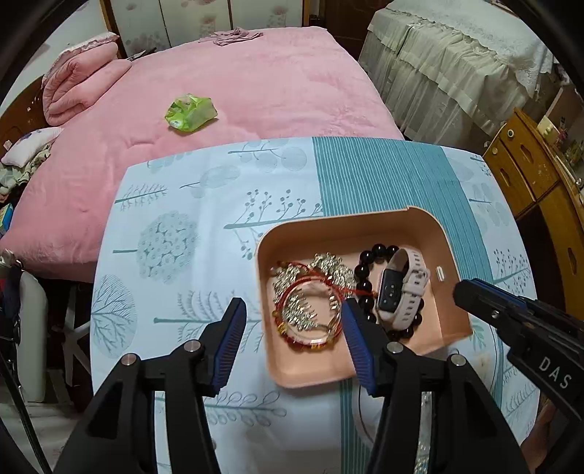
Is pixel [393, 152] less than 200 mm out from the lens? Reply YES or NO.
NO
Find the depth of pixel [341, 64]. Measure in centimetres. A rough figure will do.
67 cm
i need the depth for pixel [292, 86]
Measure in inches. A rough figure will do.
23 in
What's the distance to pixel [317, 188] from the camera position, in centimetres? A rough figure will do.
26 cm
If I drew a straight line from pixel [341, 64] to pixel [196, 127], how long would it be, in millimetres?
654 mm
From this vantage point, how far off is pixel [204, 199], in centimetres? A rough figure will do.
25 cm
